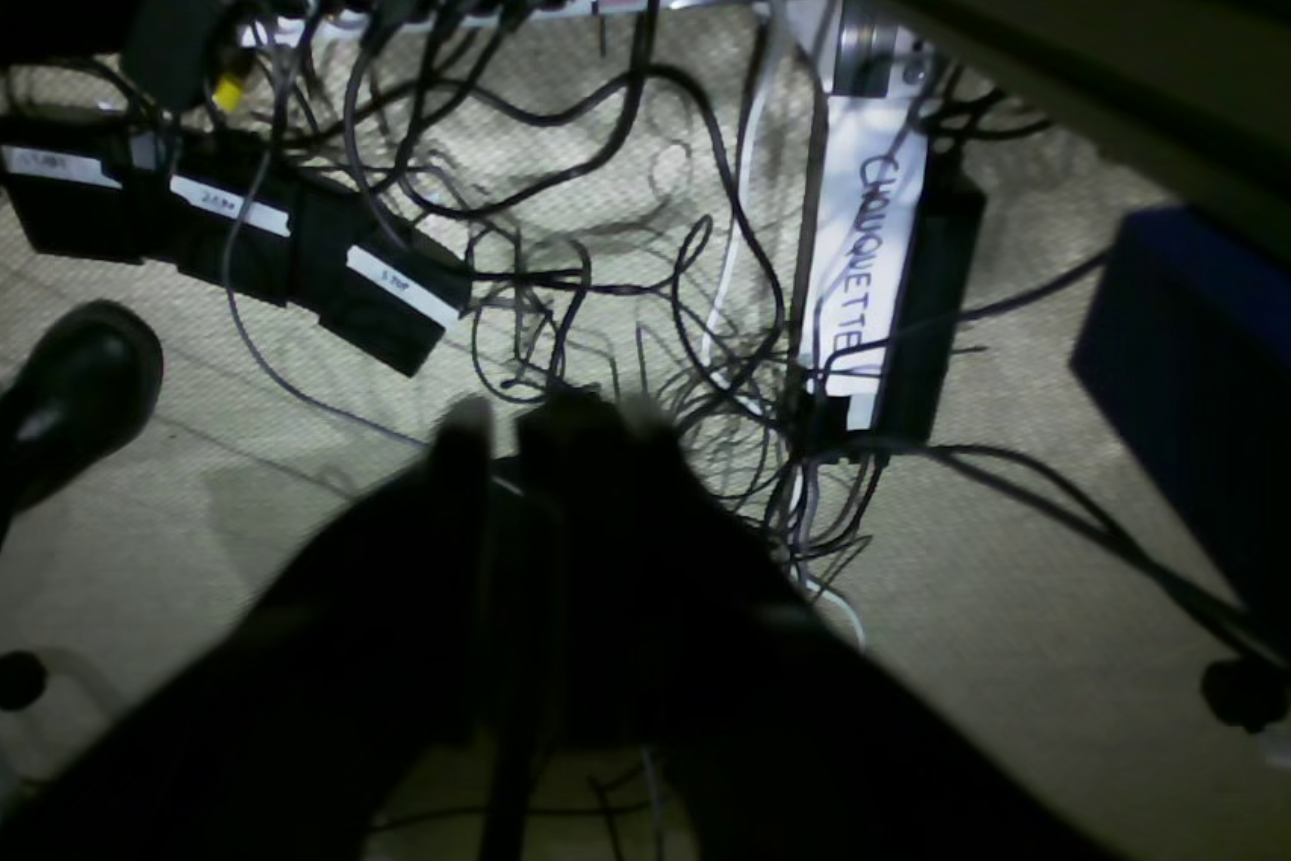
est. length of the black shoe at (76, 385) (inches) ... 6
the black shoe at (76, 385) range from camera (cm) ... 75
